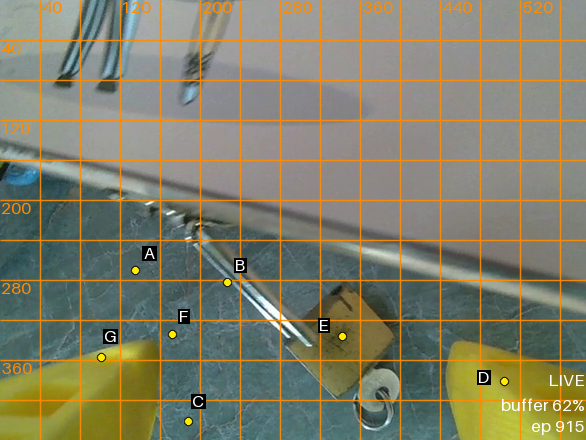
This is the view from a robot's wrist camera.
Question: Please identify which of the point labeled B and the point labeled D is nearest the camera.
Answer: the point labeled D

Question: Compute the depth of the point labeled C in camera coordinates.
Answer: about 174 mm

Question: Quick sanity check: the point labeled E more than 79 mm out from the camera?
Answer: yes

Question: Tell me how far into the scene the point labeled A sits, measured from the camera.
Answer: about 199 mm

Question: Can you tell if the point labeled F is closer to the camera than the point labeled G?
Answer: no

